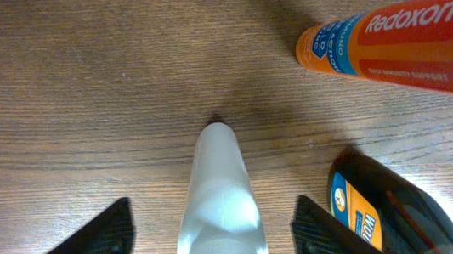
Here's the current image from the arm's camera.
how far in front of the tool tip is the dark glossy bottle, along the approach
27 mm
How far does the dark glossy bottle sit to either side of the jaws?
right: 80 mm
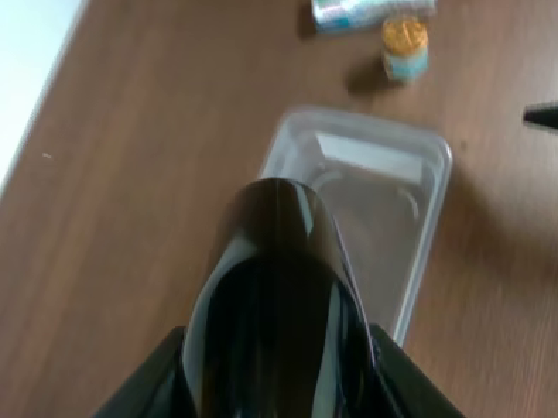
how far in front of the tool tip is the container @ (346, 165), along the approach
342 mm
How far does the container @ (346, 165) sit to either side of the jaws?
right: 63 mm
